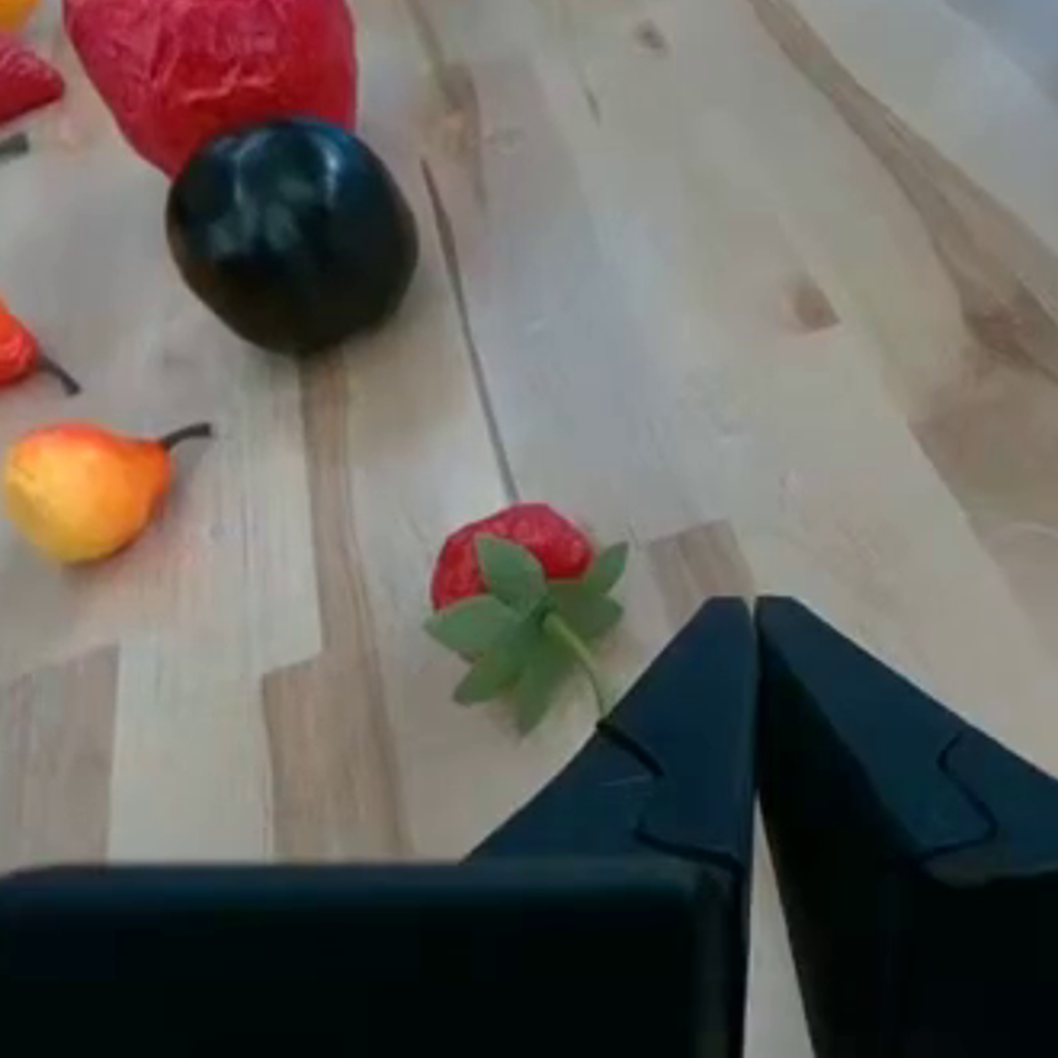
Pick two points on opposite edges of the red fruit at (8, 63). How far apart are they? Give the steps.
True span ≈ 3.0 cm
Opposite edges: (8, 33), (8, 120)
Span in the image = 120 − 33 = 87 px
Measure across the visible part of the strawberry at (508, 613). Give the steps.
True span ≈ 3.4 cm
Opposite edges: (432, 602), (610, 628)
Span in the image = √((610 − 432)² + (628 − 602)²) = 180 px
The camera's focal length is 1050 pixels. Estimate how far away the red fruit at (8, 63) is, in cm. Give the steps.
Depth = focal length × true span ÷ span in the image = 1050 × 3.0 ÷ 87 = 36.2 cm
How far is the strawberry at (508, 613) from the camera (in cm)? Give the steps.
Depth = focal length × true span ÷ span in the image = 1050 × 3.4 ÷ 180 = 19.8 cm
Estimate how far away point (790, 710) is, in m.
0.084
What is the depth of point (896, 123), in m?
0.294
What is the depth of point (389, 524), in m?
0.229
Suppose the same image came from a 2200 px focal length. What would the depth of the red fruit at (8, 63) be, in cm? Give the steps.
Depth = focal length × true span ÷ span in the image = 2200 × 3.0 ÷ 87 = 75.9 cm
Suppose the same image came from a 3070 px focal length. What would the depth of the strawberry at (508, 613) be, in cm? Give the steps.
Depth = focal length × true span ÷ span in the image = 3070 × 3.4 ÷ 180 = 58.0 cm
